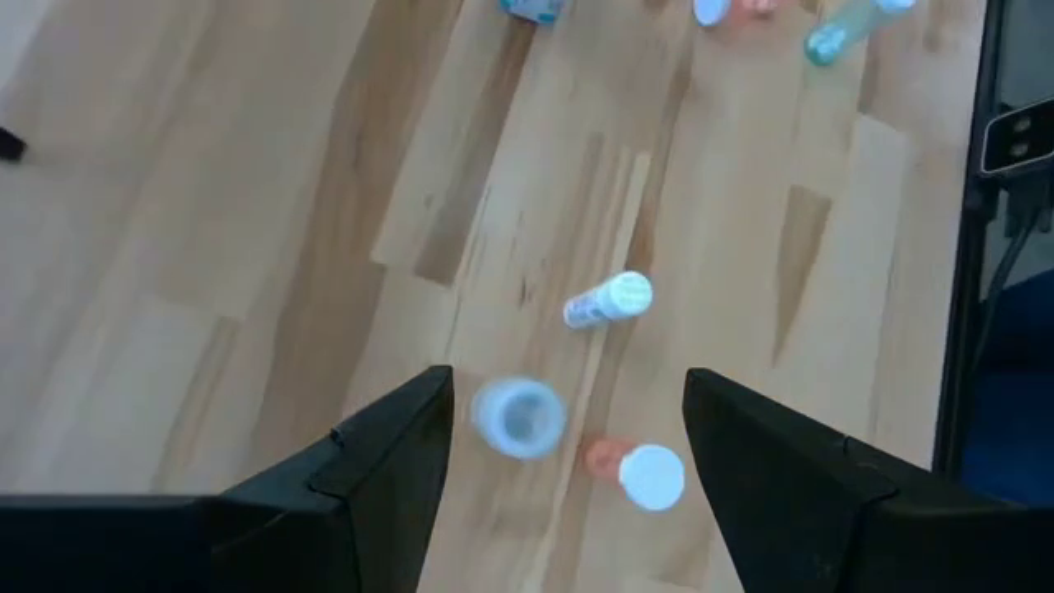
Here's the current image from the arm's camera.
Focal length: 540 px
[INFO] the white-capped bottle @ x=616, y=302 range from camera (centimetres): 22.3
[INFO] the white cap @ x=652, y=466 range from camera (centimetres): 22.4
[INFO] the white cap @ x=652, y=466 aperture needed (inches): 1.1
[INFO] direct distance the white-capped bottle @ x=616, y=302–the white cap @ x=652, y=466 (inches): 2.8
